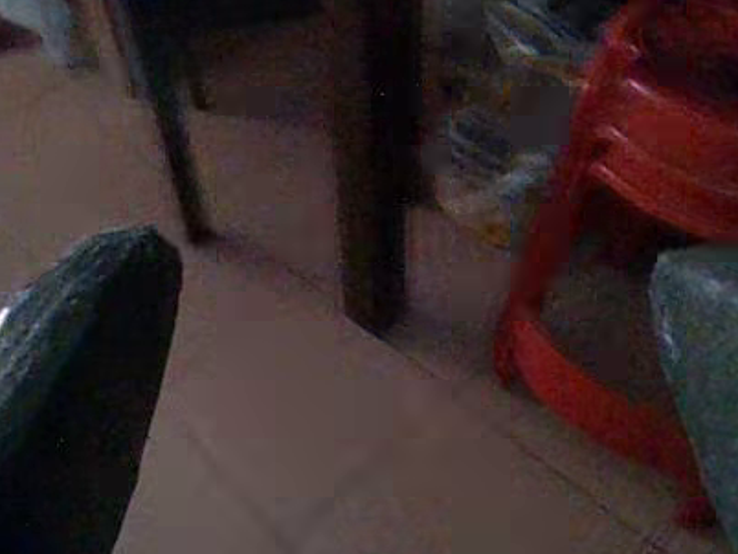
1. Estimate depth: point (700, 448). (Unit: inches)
~3.6 in.
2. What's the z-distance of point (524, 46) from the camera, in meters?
~0.865 m.
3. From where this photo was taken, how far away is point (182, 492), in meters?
~0.865 m.
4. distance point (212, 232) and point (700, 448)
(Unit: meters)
~1.092 m.
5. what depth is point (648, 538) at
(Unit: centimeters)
~81.6 cm.
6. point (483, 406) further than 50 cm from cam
Yes.
